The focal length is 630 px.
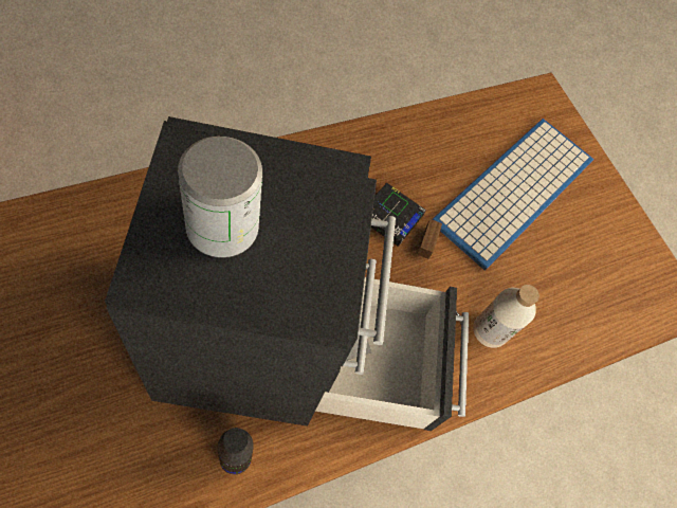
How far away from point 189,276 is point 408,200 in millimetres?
581

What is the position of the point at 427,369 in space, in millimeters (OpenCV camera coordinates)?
(136, 176, 956)

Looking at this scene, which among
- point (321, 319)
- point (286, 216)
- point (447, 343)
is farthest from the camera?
point (447, 343)

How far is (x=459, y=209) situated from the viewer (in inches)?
44.72

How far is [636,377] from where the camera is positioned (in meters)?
2.091

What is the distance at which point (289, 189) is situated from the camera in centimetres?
68.6

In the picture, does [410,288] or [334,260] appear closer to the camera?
[334,260]

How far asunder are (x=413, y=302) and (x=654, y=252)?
514 mm

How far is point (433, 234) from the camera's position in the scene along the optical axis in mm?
1092

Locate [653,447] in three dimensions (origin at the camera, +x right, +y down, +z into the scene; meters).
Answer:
(0.998, 0.612, 1.991)

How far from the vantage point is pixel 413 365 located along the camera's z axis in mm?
991

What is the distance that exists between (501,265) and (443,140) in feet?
0.910

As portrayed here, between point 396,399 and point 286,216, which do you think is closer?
point 286,216

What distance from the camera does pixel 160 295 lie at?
2.002 feet

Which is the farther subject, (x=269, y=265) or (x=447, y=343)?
(x=447, y=343)

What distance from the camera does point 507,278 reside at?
3.626 feet

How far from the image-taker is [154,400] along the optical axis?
0.919 metres

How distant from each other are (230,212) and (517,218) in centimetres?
72.9

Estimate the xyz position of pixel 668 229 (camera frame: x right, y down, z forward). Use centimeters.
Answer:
(125.3, -9.5, 238.9)

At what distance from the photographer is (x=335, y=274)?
0.648m

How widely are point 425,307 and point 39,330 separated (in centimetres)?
59.4

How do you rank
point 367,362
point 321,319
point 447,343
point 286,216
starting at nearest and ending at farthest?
point 321,319
point 286,216
point 447,343
point 367,362

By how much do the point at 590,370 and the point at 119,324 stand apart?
776 millimetres
